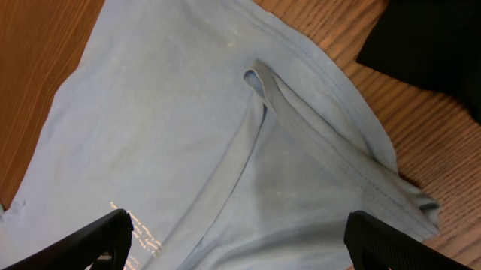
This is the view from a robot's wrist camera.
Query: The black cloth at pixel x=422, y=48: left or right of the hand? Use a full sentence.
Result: Relative to the end effector, the black cloth at pixel x=422, y=48 falls on the right.
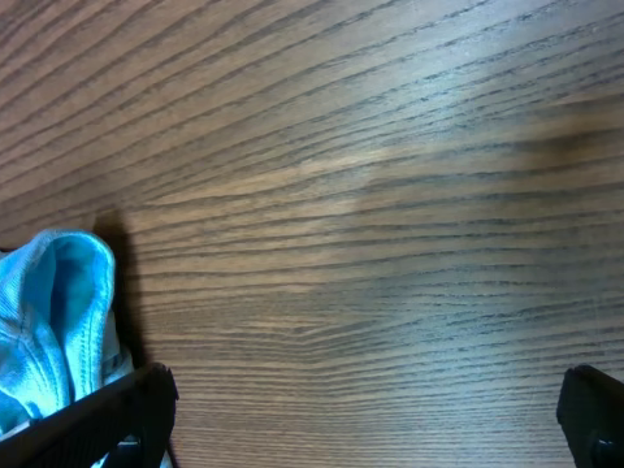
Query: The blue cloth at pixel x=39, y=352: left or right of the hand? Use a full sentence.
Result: Relative to the end effector, the blue cloth at pixel x=39, y=352 falls on the left.
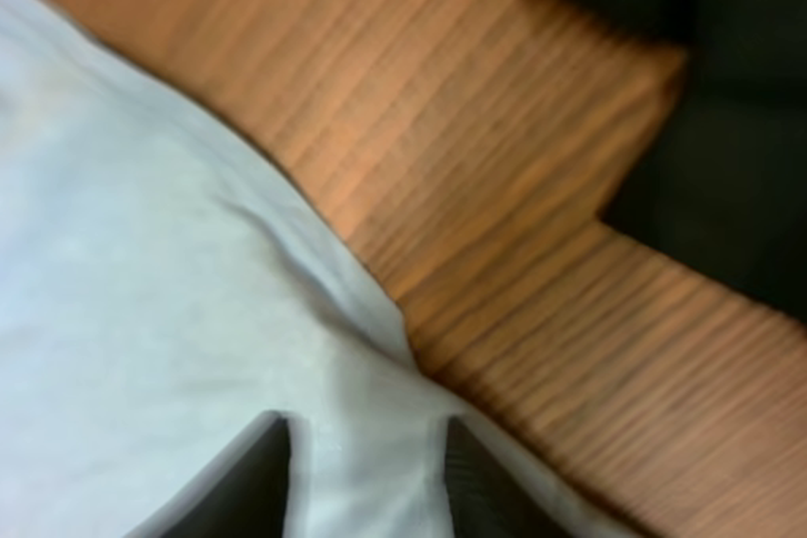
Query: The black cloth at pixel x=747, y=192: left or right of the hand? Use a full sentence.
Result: Relative to the end effector, the black cloth at pixel x=747, y=192 falls on the right.
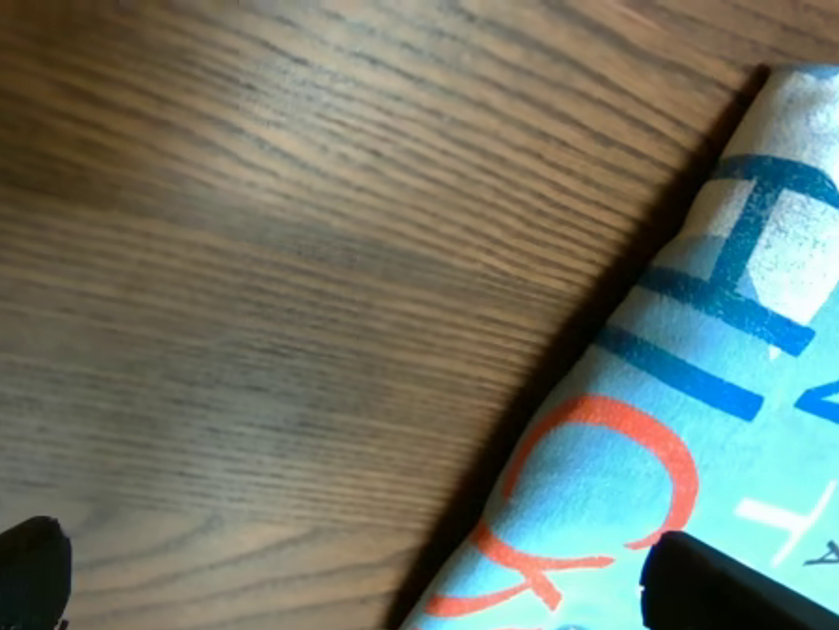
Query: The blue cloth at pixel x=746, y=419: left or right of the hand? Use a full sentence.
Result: Relative to the end effector, the blue cloth at pixel x=746, y=419 falls on the right.
